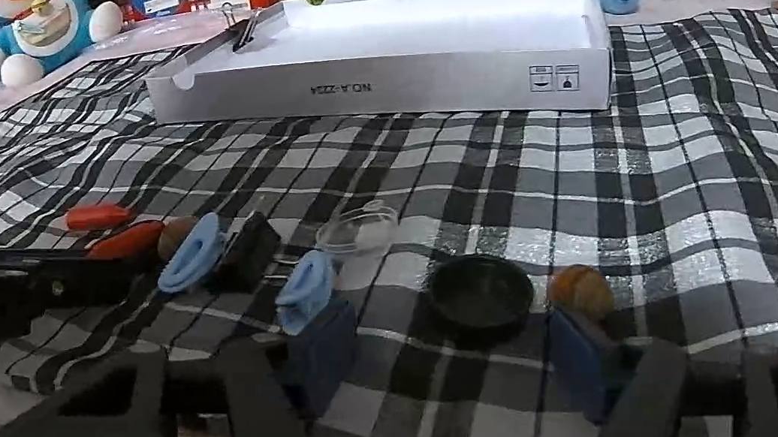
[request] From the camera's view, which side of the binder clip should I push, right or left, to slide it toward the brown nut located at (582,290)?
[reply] left
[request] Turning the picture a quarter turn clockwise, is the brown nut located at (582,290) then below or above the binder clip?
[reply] below
